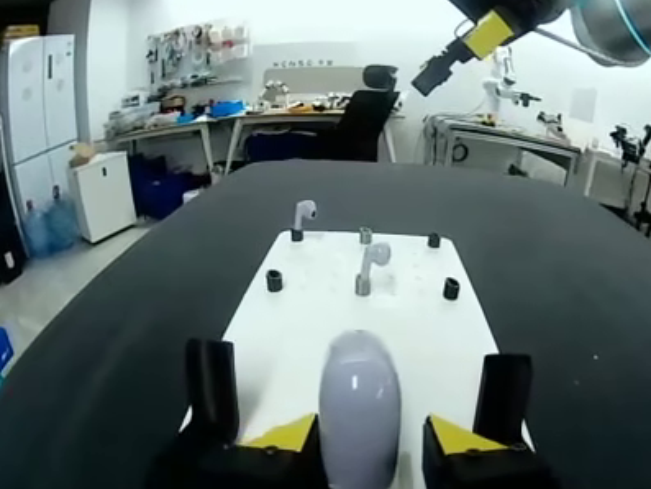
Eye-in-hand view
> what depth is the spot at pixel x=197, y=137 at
Approximately 294.3 cm
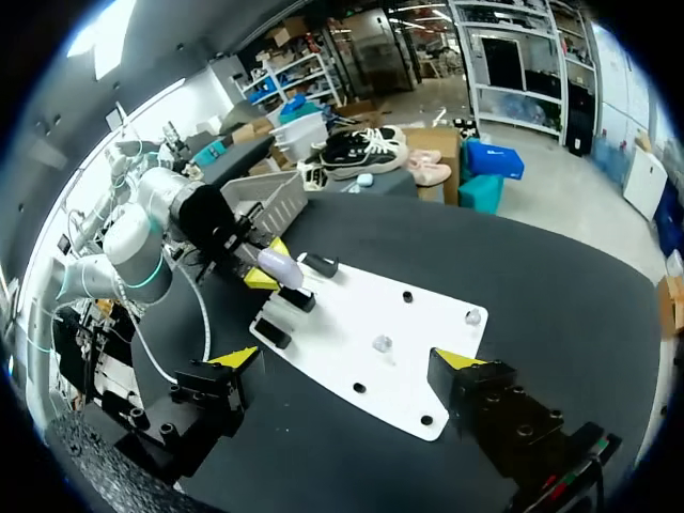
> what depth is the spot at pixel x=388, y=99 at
Approximately 344.2 cm
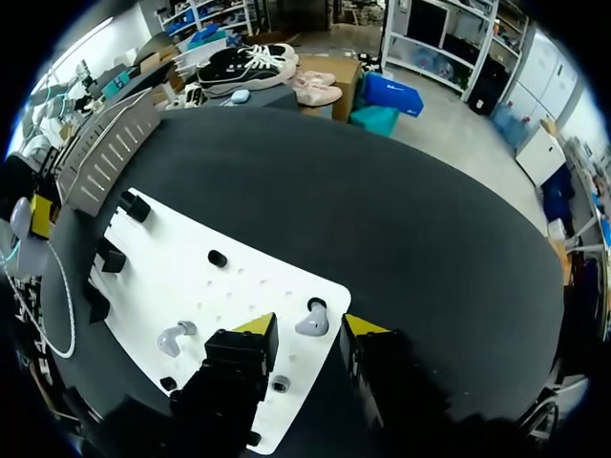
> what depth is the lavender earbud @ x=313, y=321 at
Approximately 9.7 cm
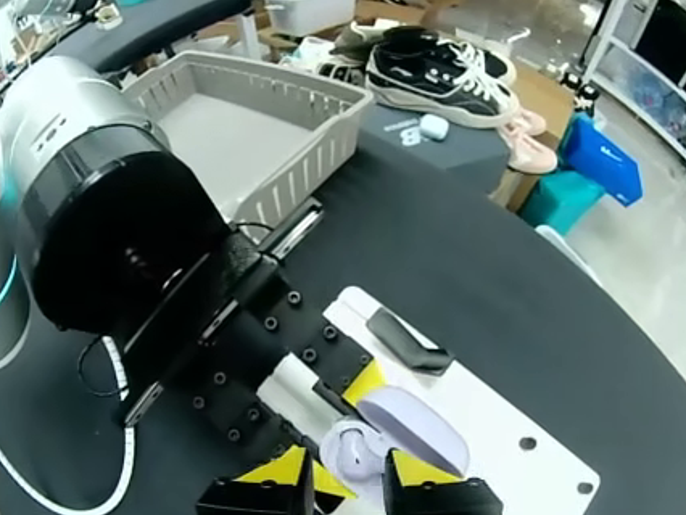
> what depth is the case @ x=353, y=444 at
Approximately 10.8 cm
